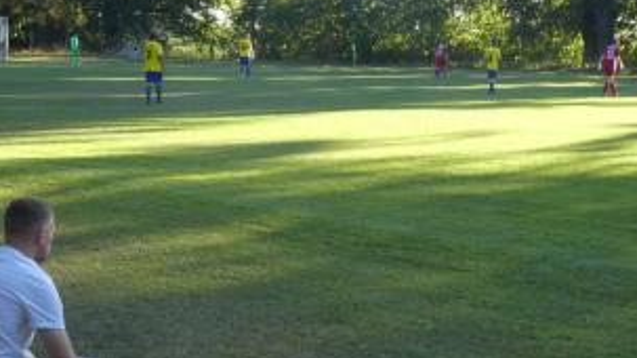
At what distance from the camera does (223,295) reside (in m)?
8.60

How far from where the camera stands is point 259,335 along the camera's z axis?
24.7ft

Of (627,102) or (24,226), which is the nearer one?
(24,226)

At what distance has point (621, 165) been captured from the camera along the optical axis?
53.2ft

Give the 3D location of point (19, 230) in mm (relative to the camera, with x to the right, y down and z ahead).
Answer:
(-1410, 243, 5724)

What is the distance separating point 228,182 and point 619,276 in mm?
6297

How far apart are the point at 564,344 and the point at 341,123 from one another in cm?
1601

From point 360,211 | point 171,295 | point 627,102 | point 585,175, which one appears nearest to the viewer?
point 171,295

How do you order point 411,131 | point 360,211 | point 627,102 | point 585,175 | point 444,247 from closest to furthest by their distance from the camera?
1. point 444,247
2. point 360,211
3. point 585,175
4. point 411,131
5. point 627,102

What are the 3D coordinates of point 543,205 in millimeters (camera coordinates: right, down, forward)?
(2437, 288, 12565)

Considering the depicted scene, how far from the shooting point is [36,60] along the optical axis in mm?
69726

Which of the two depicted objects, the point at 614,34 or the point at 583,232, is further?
the point at 614,34

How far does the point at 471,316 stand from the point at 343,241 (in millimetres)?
2818

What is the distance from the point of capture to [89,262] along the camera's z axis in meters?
9.76

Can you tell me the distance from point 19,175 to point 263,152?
154 inches

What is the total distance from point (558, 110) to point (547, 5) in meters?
46.0

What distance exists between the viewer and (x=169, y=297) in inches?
336

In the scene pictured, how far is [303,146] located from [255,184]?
4472 millimetres

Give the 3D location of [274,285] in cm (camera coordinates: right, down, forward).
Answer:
(-33, 80, 892)

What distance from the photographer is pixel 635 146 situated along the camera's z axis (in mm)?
18935

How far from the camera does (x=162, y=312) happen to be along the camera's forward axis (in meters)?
8.14

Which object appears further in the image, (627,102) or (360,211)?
(627,102)

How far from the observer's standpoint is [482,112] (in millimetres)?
26770
